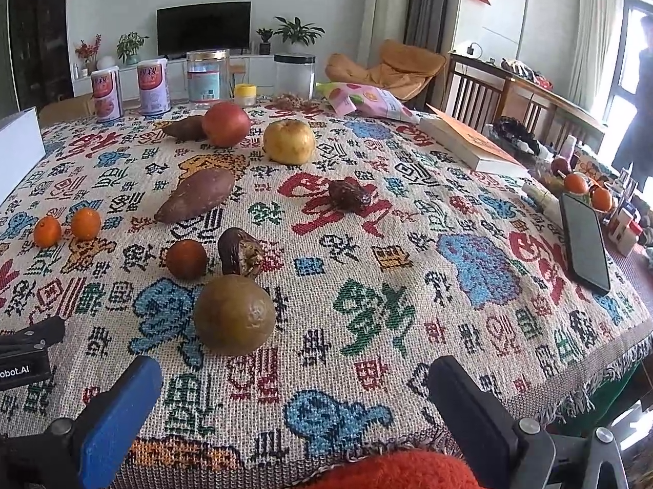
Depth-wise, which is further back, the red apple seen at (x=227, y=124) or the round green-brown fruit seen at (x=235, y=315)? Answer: The red apple, it's more distant.
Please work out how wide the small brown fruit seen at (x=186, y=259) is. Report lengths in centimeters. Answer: 3.3 centimeters, roughly.
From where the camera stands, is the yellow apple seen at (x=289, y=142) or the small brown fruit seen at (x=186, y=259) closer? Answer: The small brown fruit sits closer.
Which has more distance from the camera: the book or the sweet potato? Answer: The farther one is the book.
